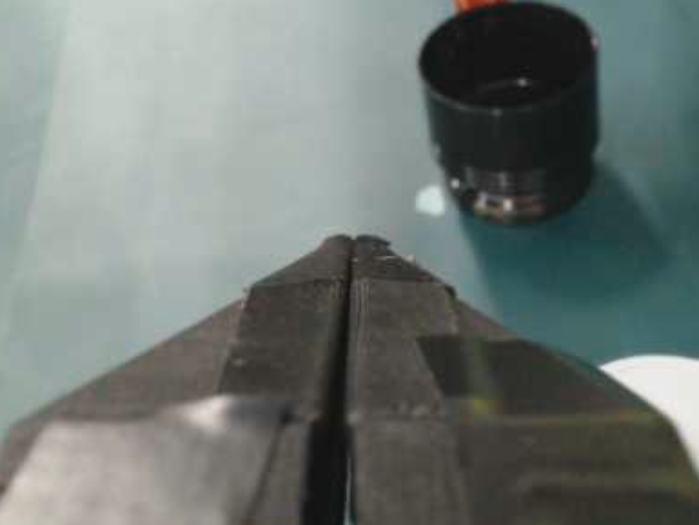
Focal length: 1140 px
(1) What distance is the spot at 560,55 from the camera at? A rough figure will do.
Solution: 48 centimeters.
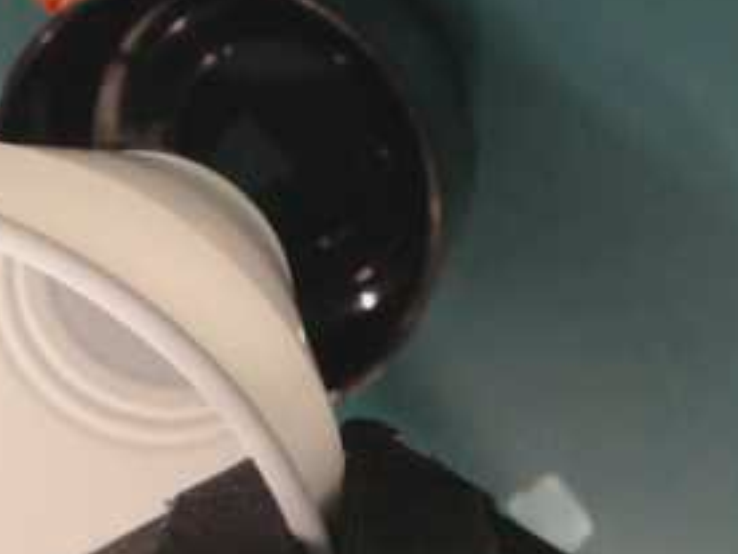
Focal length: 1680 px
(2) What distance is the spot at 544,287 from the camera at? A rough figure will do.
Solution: 32 centimeters.
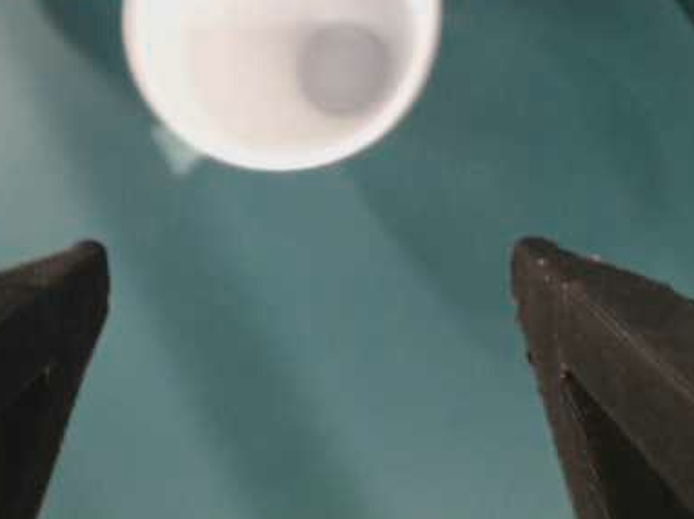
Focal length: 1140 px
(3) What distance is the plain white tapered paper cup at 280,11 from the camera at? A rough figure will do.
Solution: 33 centimeters.
